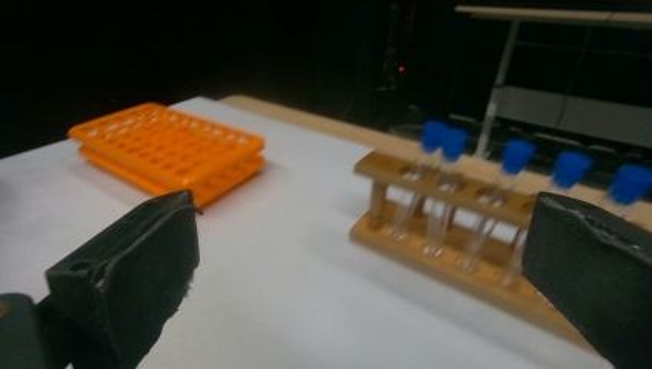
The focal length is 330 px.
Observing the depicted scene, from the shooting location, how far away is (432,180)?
0.837 ft

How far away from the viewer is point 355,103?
64.91 inches

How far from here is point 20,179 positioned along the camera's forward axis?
0.416 metres

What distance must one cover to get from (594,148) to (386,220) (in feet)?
6.708

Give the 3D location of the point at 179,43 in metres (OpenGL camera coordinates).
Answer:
(-0.566, 0.549, -1.290)

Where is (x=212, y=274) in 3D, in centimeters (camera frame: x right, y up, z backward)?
(-9.7, -7.8, -28.9)

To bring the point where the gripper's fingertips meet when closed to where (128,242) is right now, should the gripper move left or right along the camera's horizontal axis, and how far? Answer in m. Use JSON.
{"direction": "left", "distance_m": 0.046}

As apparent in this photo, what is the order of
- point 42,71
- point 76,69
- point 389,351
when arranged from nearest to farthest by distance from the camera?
point 389,351 → point 42,71 → point 76,69

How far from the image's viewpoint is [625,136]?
136.2 centimetres

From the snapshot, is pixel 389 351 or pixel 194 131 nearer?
pixel 389 351

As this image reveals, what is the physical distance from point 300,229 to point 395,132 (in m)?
1.781

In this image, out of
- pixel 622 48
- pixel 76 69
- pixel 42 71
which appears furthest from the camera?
pixel 622 48

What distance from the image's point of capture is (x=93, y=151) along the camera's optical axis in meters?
0.423

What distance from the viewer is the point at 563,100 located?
1417 mm

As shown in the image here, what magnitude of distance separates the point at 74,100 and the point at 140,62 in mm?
263

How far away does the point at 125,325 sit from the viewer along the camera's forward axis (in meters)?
0.060

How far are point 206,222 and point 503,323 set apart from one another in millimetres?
283

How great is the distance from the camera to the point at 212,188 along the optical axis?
36.5 cm

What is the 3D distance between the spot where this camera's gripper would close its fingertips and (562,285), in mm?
60

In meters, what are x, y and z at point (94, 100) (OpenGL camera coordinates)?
(-0.754, 0.276, -1.085)

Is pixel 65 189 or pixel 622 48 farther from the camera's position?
pixel 622 48

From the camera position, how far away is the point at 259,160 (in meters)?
0.418

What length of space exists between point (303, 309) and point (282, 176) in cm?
20.2

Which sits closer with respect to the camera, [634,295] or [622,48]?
[634,295]

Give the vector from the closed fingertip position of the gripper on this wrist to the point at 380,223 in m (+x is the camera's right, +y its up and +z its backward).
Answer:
(0.043, -0.028, -0.197)

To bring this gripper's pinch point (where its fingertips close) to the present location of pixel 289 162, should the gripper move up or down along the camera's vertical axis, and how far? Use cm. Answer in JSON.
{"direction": "up", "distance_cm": 3.9}

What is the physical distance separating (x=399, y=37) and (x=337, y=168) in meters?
1.856
